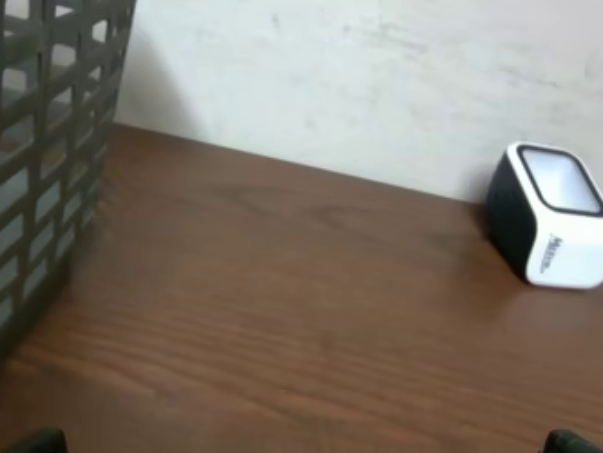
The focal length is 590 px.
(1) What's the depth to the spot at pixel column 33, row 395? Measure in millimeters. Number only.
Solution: 296
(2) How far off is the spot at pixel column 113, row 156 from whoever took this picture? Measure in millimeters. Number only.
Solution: 546
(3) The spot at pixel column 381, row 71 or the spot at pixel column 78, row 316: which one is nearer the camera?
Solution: spot at pixel column 78, row 316
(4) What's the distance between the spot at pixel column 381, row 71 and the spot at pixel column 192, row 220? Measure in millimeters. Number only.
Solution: 242
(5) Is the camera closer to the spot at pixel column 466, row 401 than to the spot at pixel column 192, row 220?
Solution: yes
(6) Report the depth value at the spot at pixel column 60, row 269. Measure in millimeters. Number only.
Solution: 355
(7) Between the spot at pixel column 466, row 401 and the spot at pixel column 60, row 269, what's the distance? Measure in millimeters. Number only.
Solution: 265
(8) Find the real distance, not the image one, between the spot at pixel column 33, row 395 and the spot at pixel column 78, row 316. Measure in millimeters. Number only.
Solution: 67
